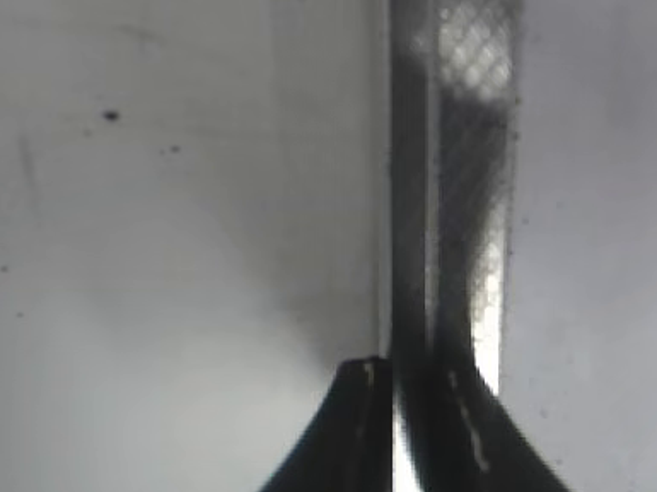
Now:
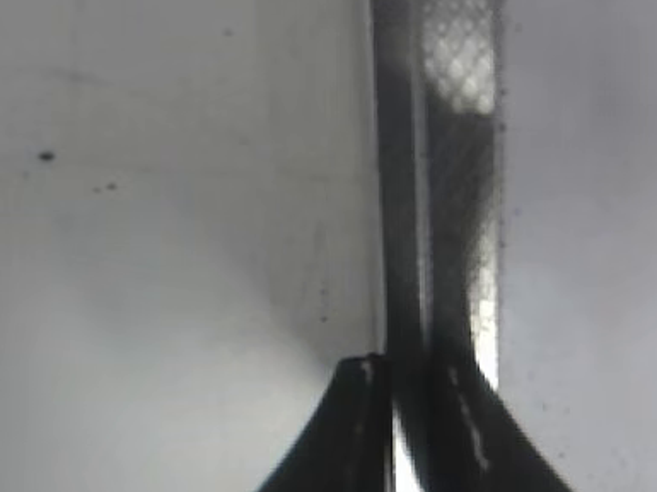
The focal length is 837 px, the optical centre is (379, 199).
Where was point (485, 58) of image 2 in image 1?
[501, 66]
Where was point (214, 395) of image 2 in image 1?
[213, 396]
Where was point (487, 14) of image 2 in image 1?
[504, 22]
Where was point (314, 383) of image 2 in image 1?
[317, 382]
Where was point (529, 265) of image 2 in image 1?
[535, 273]
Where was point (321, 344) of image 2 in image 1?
[327, 342]
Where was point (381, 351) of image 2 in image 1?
[383, 354]
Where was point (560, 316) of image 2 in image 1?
[564, 325]
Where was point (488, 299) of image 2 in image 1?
[494, 307]
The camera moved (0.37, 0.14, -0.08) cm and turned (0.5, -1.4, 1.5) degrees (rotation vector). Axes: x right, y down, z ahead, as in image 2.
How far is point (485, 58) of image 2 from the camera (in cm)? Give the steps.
Match in image 1: (501, 66)
Lens distortion: small
With the camera's turn undone = (501, 66) rotated by (-0.5, 1.4, -1.5) degrees = (518, 70)
Disparity in x = 518 - 485 = 33 px
Pixels from centre = 518 - 379 = 139 px
Depth = (focal length · move right - pixels from centre · move ahead) / disparity = (837 · 0.37 - 139 · (-0.08)) / 33 = (309.69 - (-11.12)) / 33 = 320.81 / 33 = 9.7 cm
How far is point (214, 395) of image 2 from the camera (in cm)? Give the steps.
Match in image 1: (213, 396)
Lens distortion: small
With the camera's turn undone = (213, 396) rotated by (-0.5, 1.4, -1.5) degrees = (239, 407)
Disparity in x = 239 - 214 = 25 px
Pixels from centre = 239 - 379 = -140 px
Depth = (focal length · move right - pixels from centre · move ahead) / disparity = (837 · 0.37 - (-140) · (-0.08)) / 25 = (309.69 - 11.2) / 25 = 298.49 / 25 = 11.9 cm
